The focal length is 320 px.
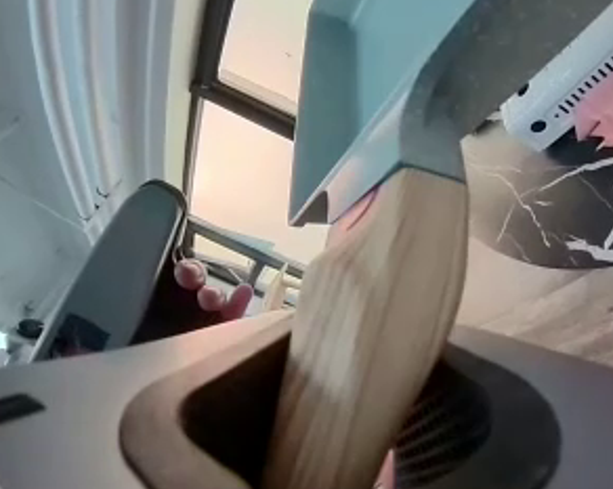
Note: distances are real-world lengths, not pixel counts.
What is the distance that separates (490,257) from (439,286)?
1.587 ft

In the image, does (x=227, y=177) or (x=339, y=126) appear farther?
(x=227, y=177)

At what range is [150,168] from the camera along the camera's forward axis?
6.943 ft

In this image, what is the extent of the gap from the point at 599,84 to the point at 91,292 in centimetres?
47.9

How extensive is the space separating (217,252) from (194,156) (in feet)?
4.952

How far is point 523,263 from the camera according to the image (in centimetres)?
37.6

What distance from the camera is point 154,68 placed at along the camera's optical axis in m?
1.401

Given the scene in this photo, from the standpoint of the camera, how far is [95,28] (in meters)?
0.992

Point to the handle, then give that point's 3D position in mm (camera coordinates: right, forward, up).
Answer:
[355, 343], at (10, 66, -21)

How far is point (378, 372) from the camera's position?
65mm

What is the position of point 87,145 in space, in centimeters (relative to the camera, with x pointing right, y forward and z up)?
(-118.6, 150.3, 45.9)

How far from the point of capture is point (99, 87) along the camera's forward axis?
4.162 feet

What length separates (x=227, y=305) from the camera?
197mm

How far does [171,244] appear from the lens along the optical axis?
151mm

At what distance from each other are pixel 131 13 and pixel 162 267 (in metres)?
1.630

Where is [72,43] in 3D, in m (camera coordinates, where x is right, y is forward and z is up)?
(-0.980, 0.980, 0.731)

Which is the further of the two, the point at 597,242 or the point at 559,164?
the point at 559,164

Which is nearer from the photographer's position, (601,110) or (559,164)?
(601,110)

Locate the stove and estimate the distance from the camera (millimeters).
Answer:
(584,80), 249 millimeters
